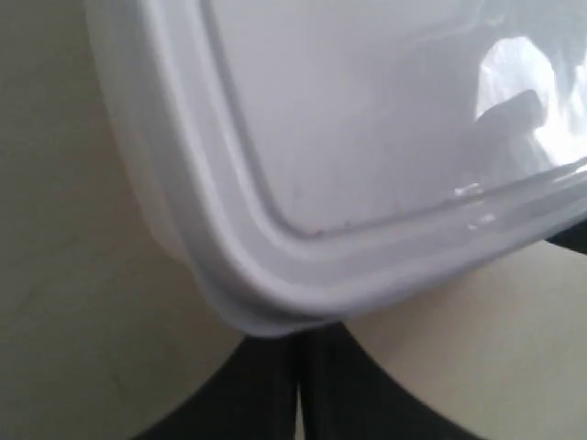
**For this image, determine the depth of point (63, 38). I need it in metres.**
approximately 0.123 metres

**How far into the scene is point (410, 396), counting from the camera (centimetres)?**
approximately 7.0 centimetres

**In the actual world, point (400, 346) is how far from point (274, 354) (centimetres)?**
approximately 10.5 centimetres

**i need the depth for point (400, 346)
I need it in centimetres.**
approximately 17.3 centimetres

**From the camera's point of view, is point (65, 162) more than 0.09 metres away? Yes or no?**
yes

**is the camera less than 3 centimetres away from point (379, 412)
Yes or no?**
no

